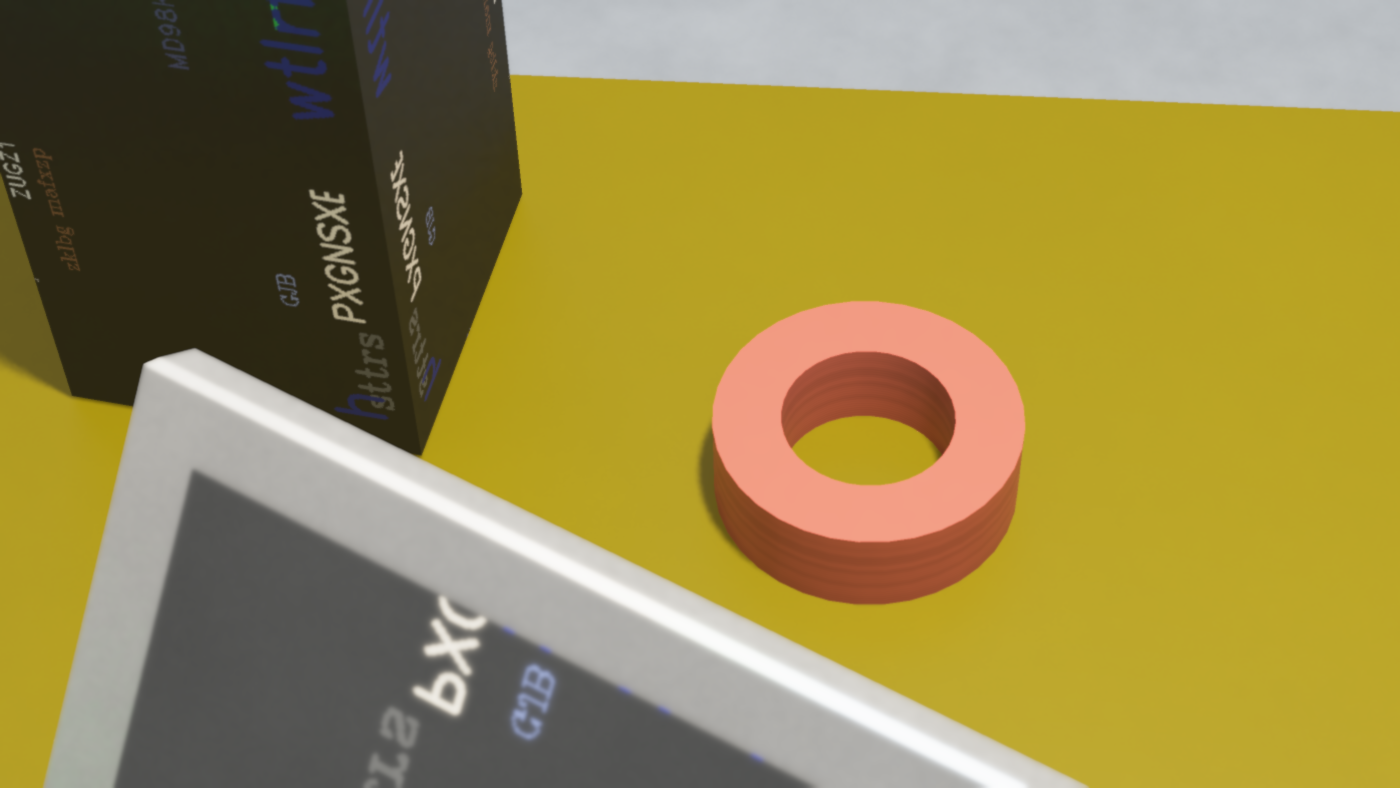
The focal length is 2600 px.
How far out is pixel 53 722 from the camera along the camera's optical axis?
0.459 metres

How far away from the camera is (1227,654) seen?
463mm

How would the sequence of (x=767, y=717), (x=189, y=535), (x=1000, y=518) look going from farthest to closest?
(x=1000, y=518) → (x=189, y=535) → (x=767, y=717)

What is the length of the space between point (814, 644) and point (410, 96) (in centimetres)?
12.1

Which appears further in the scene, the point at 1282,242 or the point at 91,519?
the point at 1282,242

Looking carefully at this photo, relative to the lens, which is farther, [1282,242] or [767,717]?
[1282,242]

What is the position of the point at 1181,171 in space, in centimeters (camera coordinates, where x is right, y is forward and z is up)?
(10.0, 54.1, 4.6)

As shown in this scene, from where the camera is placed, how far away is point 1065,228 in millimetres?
531

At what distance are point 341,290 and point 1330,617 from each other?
187 millimetres

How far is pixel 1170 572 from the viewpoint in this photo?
475 millimetres

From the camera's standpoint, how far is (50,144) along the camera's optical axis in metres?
0.451

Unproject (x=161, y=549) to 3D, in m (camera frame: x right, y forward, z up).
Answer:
(-0.057, 0.273, -0.016)

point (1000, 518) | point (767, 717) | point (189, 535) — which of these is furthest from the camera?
point (1000, 518)

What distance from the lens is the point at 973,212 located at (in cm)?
53.5

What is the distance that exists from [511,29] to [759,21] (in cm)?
14.9

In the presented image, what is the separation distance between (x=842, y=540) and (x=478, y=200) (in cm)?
10.5

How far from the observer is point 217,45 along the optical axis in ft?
1.386

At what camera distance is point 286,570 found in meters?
0.266

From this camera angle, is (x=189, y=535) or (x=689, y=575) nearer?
(x=189, y=535)

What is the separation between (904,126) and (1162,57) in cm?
102.3

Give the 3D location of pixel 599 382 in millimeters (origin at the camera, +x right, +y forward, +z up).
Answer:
(-20, 507, 2)

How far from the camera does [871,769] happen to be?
9.46 inches

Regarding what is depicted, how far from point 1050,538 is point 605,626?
242 millimetres
